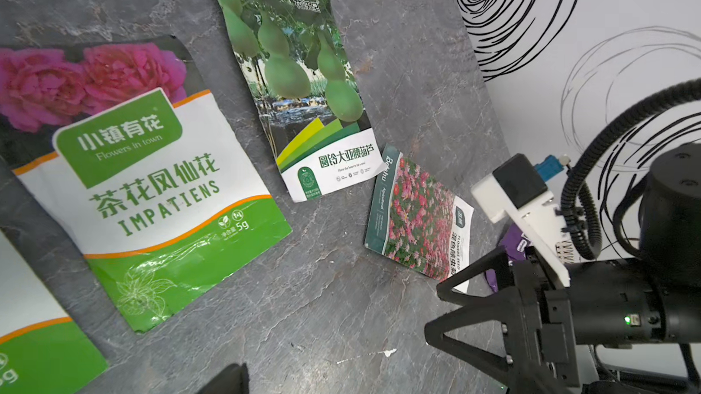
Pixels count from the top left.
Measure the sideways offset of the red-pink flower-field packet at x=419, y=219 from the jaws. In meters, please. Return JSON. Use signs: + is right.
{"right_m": 0.05}
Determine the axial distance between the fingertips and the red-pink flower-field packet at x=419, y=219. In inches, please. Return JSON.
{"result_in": 9}
